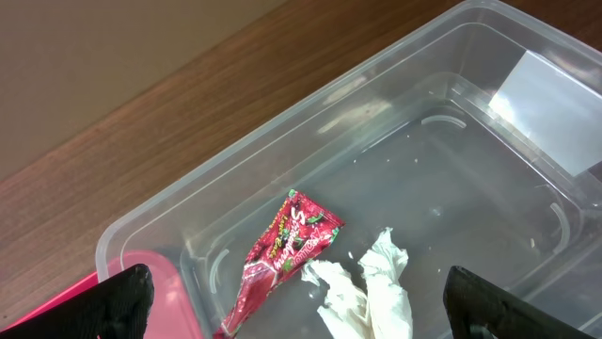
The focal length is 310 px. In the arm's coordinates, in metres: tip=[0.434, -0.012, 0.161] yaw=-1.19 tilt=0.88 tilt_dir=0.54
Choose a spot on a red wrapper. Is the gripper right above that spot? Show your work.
Red wrapper: at (302, 231)
Where the gripper would land: (335, 299)
Offset right in the picture ≈ -0.025 m
Offset up in the picture ≈ 0.052 m
Picture right, in the arm's axes = (cos(yaw), sin(yaw)) = (cos(-1.19), sin(-1.19)) = (0.372, -0.928)
Picture up, in the arm's axes = (-sin(yaw), cos(yaw)) = (0.928, 0.372)
Move = offset right × picture right + offset up × picture up = -0.025 × (0.372, -0.928) + 0.052 × (0.928, 0.372) = (0.039, 0.043) m
Target = tip + move = (0.434, -0.012) + (0.039, 0.043) = (0.473, 0.031) m
Length of the move = √(0.039² + 0.043²) = 0.058 m
Lined up (within 0.02 m)? 0.058 ≥ 0.02, so no
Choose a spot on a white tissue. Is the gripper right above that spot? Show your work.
White tissue: at (343, 312)
Where the gripper would land: (335, 299)
Offset right in the picture ≈ 0.006 m
Offset up in the picture ≈ -0.009 m
Picture right, in the arm's axes = (cos(yaw), sin(yaw)) = (cos(-1.19), sin(-1.19)) = (0.372, -0.928)
Picture up, in the arm's axes = (-sin(yaw), cos(yaw)) = (0.928, 0.372)
Move = offset right × picture right + offset up × picture up = 0.006 × (0.372, -0.928) + (-0.009) × (0.928, 0.372) = (-0.006, -0.009) m
Target = tip + move = (0.434, -0.012) + (-0.006, -0.009) = (0.428, -0.021) m
Length of the move = √((-0.006)² + (-0.009)²) = 0.011 m
Lined up (within 0.02 m)? 0.011 < 0.02, so yes
